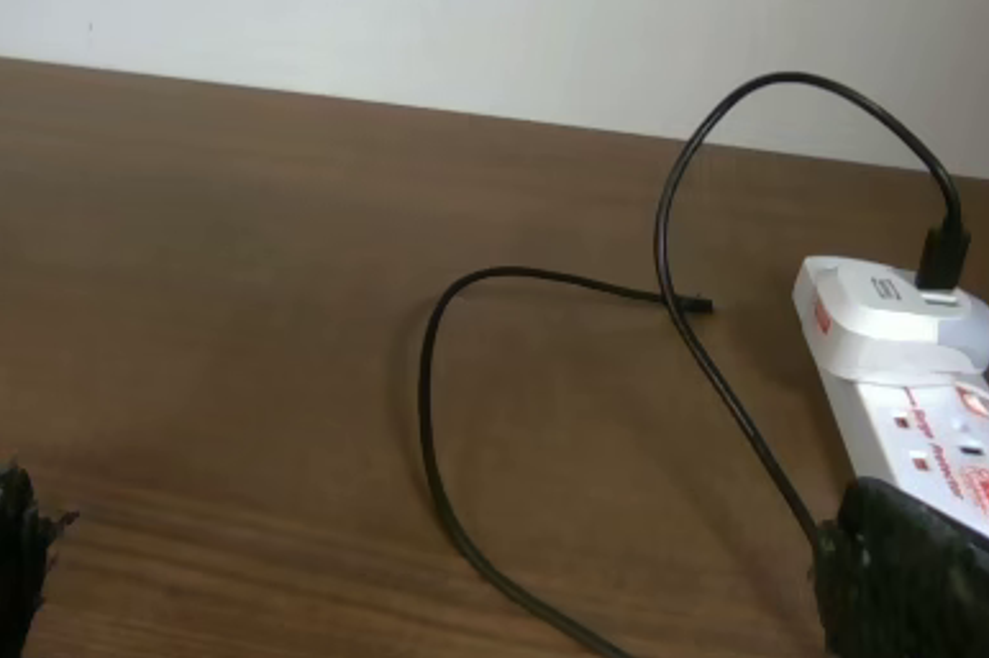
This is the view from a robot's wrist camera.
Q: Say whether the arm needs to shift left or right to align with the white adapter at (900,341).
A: right
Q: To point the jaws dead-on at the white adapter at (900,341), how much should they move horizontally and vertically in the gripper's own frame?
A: right by 0.186 m / down by 0.118 m
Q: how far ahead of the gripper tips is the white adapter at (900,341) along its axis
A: 0.214 m
